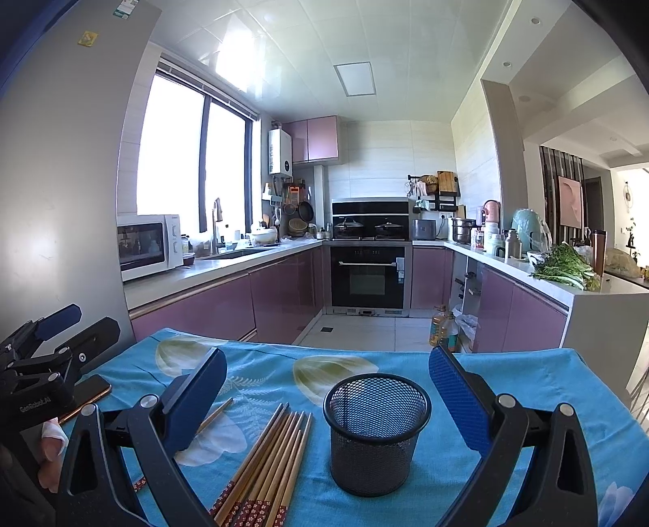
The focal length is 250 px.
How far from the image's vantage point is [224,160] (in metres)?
1.97

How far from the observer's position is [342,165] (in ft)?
9.35

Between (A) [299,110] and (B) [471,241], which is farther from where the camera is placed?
(A) [299,110]

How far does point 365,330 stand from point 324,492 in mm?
2135

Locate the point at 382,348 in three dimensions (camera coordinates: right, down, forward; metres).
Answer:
(0.449, 0.541, 1.911)

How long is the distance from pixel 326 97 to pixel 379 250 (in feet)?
5.52

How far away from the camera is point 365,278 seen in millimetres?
2505

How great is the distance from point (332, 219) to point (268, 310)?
1.74 meters

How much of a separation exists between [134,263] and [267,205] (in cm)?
184.1

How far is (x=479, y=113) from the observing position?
145.0cm

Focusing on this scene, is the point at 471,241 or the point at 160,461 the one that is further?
the point at 471,241

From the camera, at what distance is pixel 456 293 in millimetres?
1914

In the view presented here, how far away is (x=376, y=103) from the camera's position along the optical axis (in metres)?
2.14

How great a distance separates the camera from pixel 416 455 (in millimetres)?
211

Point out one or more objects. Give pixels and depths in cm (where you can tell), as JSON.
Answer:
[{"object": "built-in oven", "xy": [369, 276], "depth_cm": 248.8}, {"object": "microwave", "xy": [148, 245], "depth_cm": 81.2}, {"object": "phone", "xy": [87, 395]}]

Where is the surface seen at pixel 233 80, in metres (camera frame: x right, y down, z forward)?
(-0.793, -1.700, 1.486)

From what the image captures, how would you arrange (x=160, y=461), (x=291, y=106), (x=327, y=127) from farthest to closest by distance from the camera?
(x=327, y=127), (x=291, y=106), (x=160, y=461)

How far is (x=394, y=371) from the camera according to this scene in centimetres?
36.6
